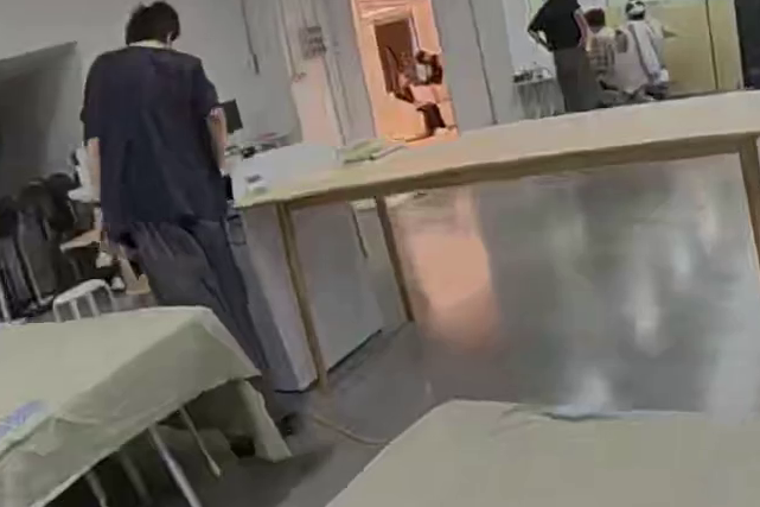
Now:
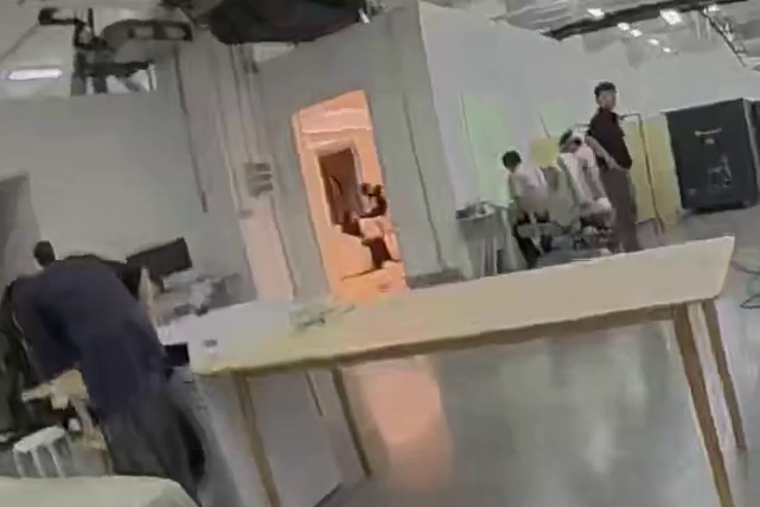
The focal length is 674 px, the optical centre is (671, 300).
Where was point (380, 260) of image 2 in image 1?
[433, 127]
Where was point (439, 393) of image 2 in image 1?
[486, 254]
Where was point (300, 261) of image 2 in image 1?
[352, 122]
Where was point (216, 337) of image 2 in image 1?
[260, 174]
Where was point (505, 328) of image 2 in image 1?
[562, 153]
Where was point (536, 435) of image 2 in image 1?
[584, 289]
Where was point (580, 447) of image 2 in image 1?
[624, 302]
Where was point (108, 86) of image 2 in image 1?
out of view
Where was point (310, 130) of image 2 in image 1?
out of view
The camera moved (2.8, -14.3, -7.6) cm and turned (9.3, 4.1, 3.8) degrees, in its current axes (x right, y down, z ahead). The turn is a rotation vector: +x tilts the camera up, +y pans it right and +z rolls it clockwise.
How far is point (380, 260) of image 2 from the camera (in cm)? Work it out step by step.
In image 1: (433, 127)
Lens distortion: too large to triangulate
Estimated depth ~ 714.3 cm
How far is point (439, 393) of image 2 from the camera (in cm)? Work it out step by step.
In image 1: (486, 254)
Lens distortion: too large to triangulate
Estimated depth ~ 375.8 cm
